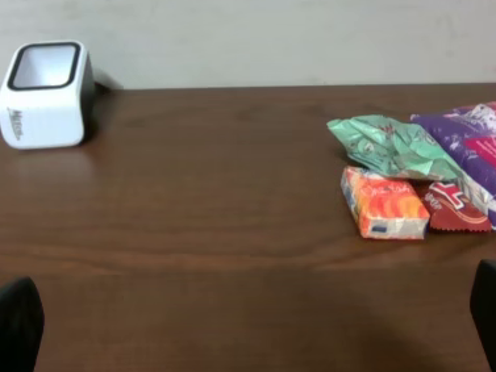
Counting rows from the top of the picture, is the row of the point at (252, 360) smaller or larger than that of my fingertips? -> Larger.
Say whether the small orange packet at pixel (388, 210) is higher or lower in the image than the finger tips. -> Higher.
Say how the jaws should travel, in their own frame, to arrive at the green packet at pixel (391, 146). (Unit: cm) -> 12.5 cm right, then 7.9 cm down, then 27.0 cm forward.
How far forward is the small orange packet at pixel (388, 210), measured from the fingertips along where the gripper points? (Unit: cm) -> 21.6 cm.
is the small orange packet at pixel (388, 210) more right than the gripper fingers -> Yes.
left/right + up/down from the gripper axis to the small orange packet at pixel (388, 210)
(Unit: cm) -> 11.1 cm right, then 11.1 cm down.
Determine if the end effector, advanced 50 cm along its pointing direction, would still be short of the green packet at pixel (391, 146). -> No.
